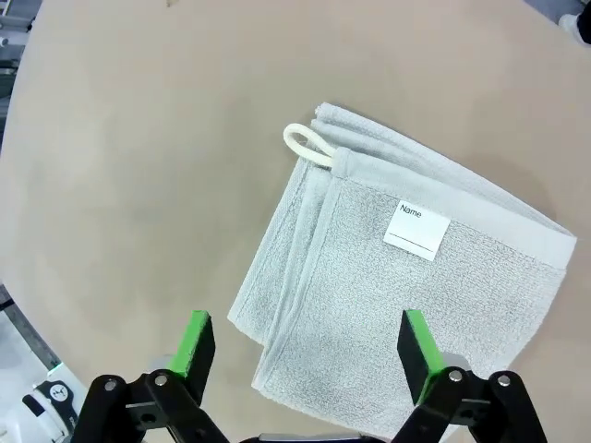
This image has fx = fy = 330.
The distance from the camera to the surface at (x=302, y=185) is 212 millimeters.
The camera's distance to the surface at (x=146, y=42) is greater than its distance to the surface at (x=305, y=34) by 37 millimeters.
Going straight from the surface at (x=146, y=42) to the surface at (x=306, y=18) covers 137 millimeters.
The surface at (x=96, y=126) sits 262 millimeters from the camera.
